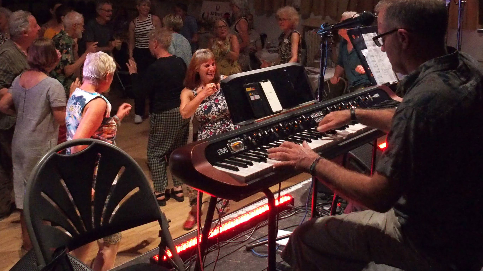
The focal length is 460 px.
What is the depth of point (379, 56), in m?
3.10
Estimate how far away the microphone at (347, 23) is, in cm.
227.0
